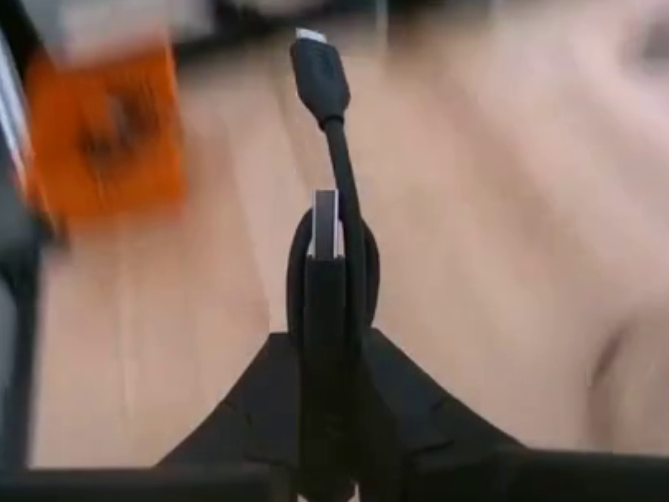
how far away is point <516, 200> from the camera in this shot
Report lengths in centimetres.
about 36 cm
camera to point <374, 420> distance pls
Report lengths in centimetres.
about 7 cm
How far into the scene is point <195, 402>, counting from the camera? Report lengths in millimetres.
about 289 mm
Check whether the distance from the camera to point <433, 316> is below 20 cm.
no
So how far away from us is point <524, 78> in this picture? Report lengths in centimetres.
about 43 cm
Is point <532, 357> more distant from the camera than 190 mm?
yes
